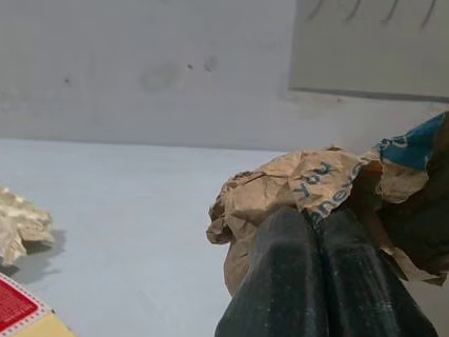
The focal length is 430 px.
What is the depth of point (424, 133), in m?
0.103
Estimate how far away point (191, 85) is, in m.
0.861
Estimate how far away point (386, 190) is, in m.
0.110
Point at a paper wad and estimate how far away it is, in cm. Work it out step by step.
Location: (444, 200)
Endpoints: (377, 144), (412, 280)
Apparent size = sqrt((412 - 377)^2 + (280 - 144)^2) = 140 px
True size: about 3.8 cm
Distance from the camera = focal length * true size / apparent size = 430 * 3.8 / 140 = 11.7 cm
